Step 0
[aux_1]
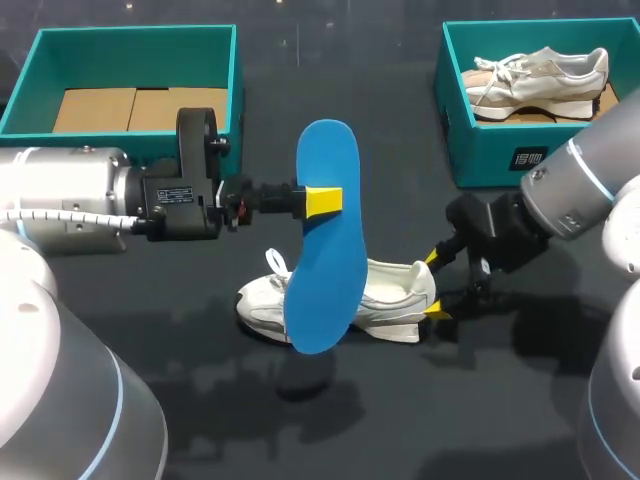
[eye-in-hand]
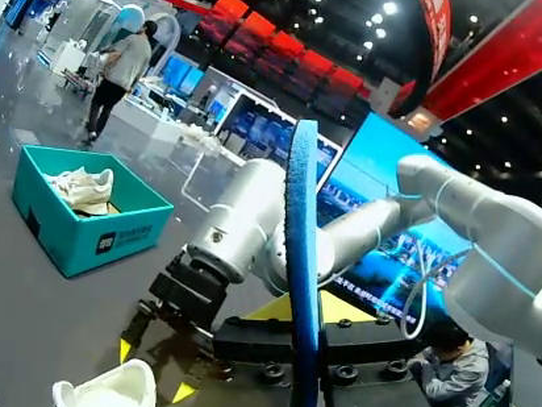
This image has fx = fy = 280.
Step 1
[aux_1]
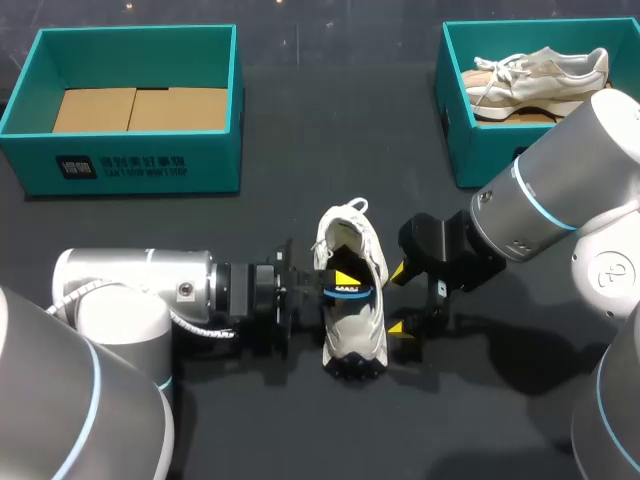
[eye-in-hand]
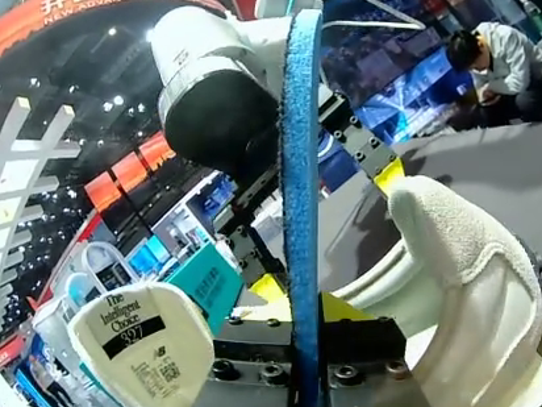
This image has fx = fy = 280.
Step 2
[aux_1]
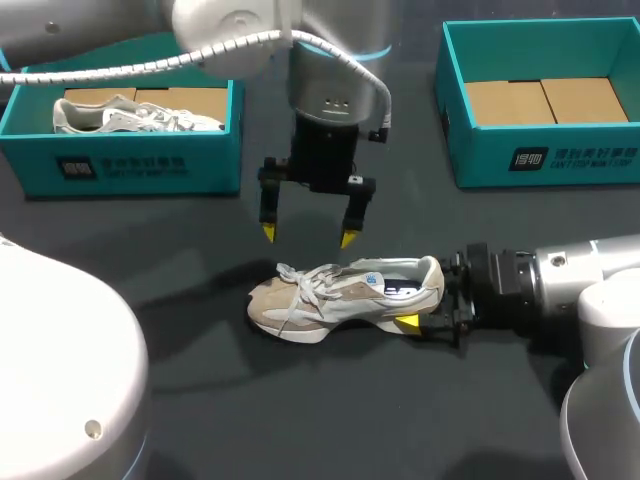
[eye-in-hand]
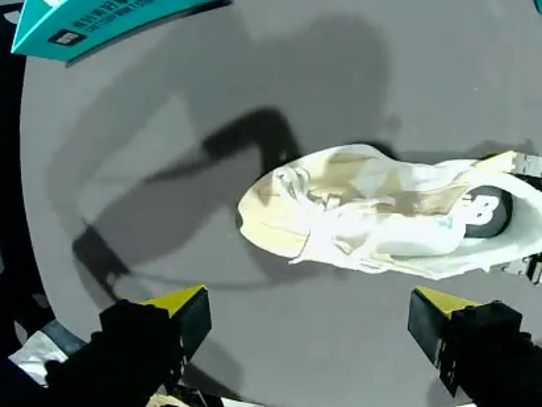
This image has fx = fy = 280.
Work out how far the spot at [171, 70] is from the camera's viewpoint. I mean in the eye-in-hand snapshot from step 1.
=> 0.23 m
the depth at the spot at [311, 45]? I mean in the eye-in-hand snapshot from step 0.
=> 6.43 m
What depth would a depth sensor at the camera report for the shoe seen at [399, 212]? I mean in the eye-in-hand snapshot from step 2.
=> 0.18 m
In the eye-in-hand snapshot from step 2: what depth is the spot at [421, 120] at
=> 0.24 m
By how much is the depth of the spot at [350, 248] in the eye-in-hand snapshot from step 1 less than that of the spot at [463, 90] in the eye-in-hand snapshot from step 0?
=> 3.87 m
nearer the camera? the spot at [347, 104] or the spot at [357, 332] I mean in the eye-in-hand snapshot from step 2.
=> The spot at [347, 104]
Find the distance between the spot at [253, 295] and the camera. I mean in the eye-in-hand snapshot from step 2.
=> 0.34 m
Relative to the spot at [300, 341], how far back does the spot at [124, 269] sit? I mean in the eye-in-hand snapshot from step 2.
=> 0.07 m
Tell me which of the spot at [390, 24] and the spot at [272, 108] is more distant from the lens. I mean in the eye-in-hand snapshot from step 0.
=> The spot at [272, 108]
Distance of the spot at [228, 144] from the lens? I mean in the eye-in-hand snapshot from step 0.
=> 6.78 m
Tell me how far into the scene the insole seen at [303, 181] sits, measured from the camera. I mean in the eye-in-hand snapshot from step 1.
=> 0.07 m
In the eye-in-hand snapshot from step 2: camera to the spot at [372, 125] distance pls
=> 0.26 m
